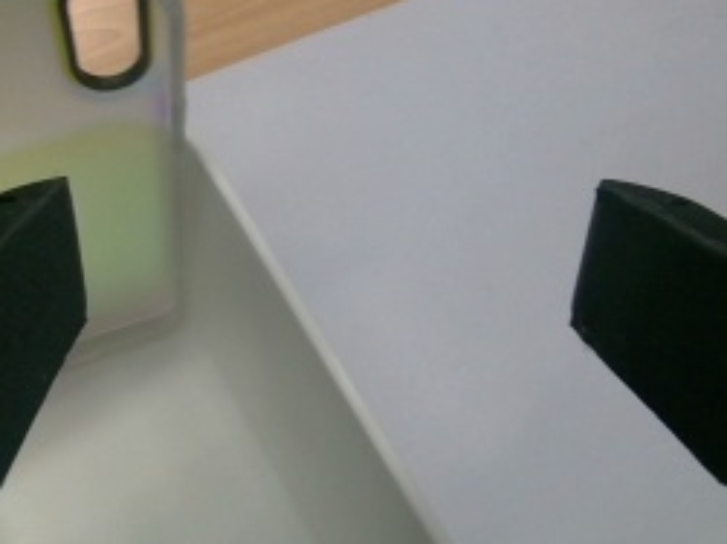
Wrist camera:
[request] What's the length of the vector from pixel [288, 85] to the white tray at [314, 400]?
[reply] Straight line: 18.3 cm.
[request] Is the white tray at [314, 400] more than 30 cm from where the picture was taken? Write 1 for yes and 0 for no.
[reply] 0
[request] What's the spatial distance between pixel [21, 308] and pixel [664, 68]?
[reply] I'd say 36.6 cm.
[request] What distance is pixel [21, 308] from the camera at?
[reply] 8.0 cm from the camera.
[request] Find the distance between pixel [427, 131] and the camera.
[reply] The depth is 29.6 cm.
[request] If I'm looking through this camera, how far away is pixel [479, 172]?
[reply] That's 29.3 cm.
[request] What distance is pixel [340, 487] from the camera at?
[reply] About 16.2 cm.
